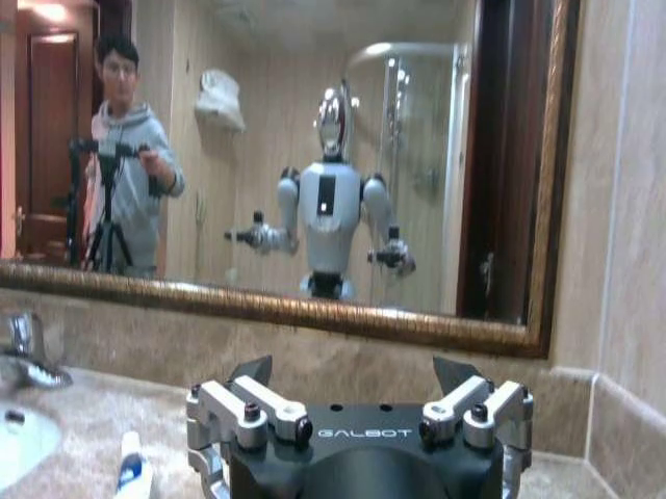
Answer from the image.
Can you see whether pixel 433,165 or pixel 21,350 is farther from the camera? Pixel 433,165.
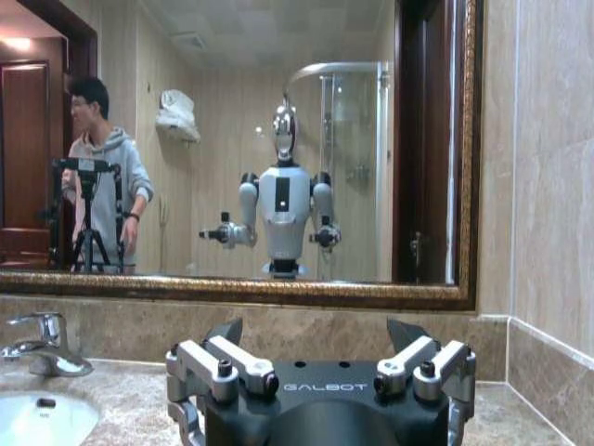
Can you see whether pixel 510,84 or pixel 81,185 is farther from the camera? Pixel 81,185.
